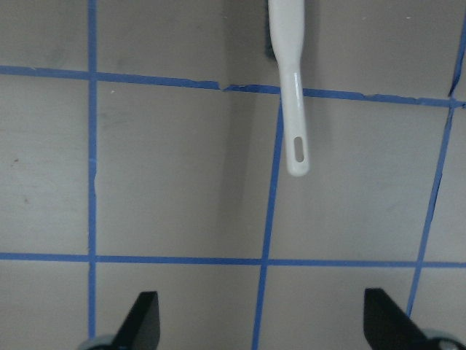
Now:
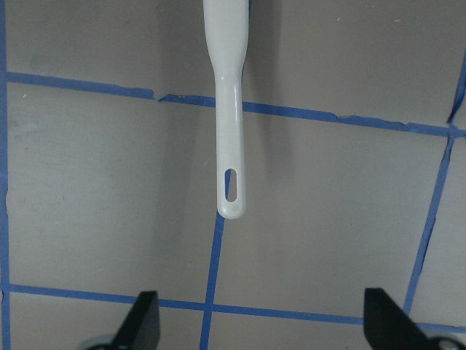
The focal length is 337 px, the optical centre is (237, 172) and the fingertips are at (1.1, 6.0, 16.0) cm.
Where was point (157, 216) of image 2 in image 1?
[222, 187]
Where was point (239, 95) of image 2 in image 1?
[300, 79]
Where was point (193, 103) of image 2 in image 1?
[251, 90]
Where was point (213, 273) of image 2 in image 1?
[268, 232]
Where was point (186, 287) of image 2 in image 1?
[246, 246]
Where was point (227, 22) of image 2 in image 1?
[288, 24]
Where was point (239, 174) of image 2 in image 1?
[305, 140]
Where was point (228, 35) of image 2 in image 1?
[289, 34]
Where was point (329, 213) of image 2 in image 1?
[360, 174]
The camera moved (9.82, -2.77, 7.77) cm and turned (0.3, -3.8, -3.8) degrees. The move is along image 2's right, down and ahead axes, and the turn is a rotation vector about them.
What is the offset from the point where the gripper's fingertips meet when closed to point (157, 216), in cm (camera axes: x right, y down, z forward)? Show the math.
In image 1: (222, 187)
Lens distortion: small
With the camera's turn undone = (222, 187) rotated by (-0.3, 3.8, 3.8) degrees = (243, 188)
Shift in x = 243 - 157 = 86 px
Pixels from centre = 243 - 237 = 6 px
Depth = (focal length × move right - pixels from centre × move ahead) / shift = (337 × 9.82 - 6 × 7.77) / 86 = (3309.34 - 46.62) / 86 = 3262.72 / 86 = 37.9 cm
Right of the camera = (x - centre x) × depth / focal length = (157 - 237) × 37.9 / 337 = -9.0 cm
Down from the camera = (y - centre y) × depth / focal length = (216 - 172) × 37.9 / 337 = 4.9 cm
Offset = (right, down, depth) - fingertips = (-9.0, 4.9, 37.9) - (1.1, 6.0, 16.0) = (-10.1, -1.1, 21.9) cm
If I closed now, would that point be between the fingertips? no
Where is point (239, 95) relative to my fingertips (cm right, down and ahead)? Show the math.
In image 1: (300, 79)
Lens distortion: small
With the camera's turn undone = (300, 79) rotated by (-0.3, 3.8, 3.8) degrees = (329, 85)
Shift in x = 329 - 239 = 90 px
Pixels from centre = 329 - 237 = 92 px
Depth = (focal length × move right - pixels from centre × move ahead) / shift = (337 × 9.82 - 92 × 7.77) / 90 = (3309.34 - 714.84) / 90 = 2594.5 / 90 = 28.8 cm
Right of the camera = (x - centre x) × depth / focal length = (239 - 237) × 28.8 / 337 = 0.2 cm
Down from the camera = (y - centre y) × depth / focal length = (95 - 172) × 28.8 / 337 = -6.6 cm
Offset = (right, down, depth) - fingertips = (0.2, -6.6, 28.8) - (1.1, 6.0, 16.0) = (-0.9, -12.6, 12.8) cm
If I closed now, would that point be between the fingertips? no
